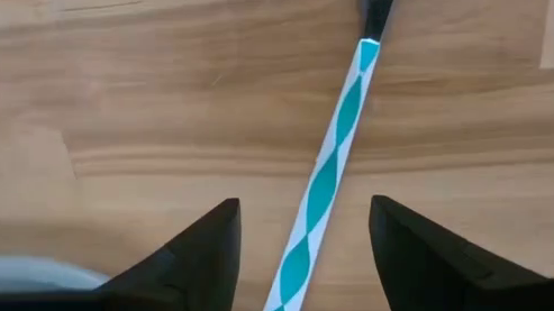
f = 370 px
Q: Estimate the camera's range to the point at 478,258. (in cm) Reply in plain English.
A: From the lens, the point at 478,258 is about 6.7 centimeters away.
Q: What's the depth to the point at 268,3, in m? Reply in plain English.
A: The point at 268,3 appears at a camera distance of 0.119 meters.
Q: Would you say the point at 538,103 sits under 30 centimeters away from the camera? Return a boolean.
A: True
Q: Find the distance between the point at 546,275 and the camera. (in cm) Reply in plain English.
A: The point at 546,275 appears at a camera distance of 14.0 centimeters.
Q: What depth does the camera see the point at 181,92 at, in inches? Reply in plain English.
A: Looking through the camera, the point at 181,92 is about 5.3 inches away.
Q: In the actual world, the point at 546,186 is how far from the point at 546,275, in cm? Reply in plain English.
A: A string stretched from the point at 546,186 to the point at 546,275 would measure 3.8 centimeters.
